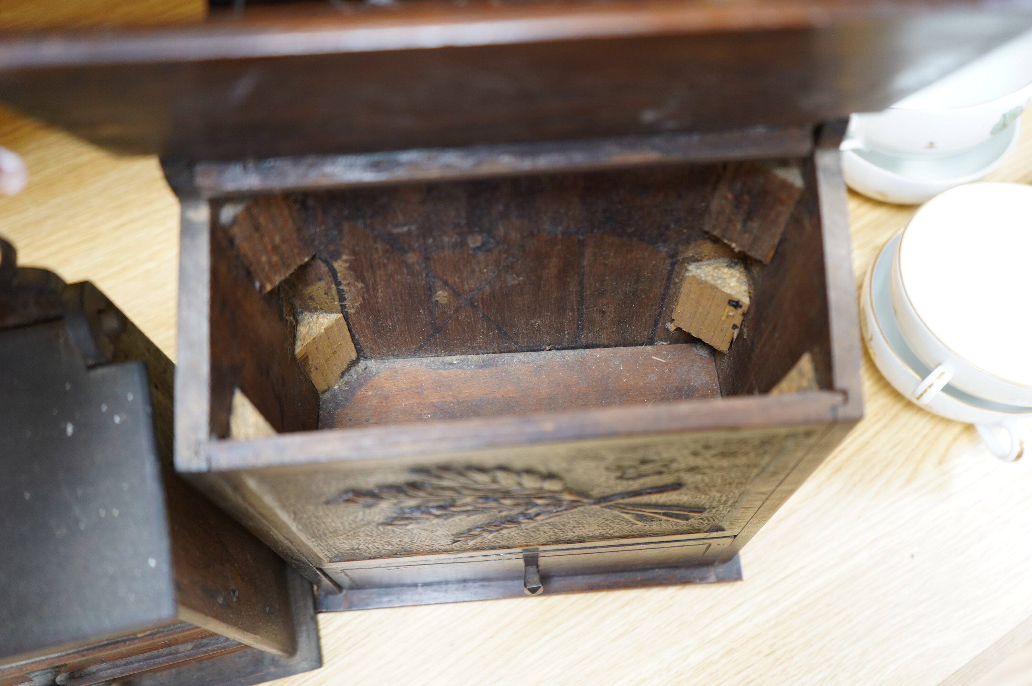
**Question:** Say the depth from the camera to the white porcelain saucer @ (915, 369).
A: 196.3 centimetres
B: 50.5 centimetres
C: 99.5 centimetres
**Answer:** B

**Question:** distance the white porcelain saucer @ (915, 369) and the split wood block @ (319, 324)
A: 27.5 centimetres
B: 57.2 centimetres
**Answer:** A

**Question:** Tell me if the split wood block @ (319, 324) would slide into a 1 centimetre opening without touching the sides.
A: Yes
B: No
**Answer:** B

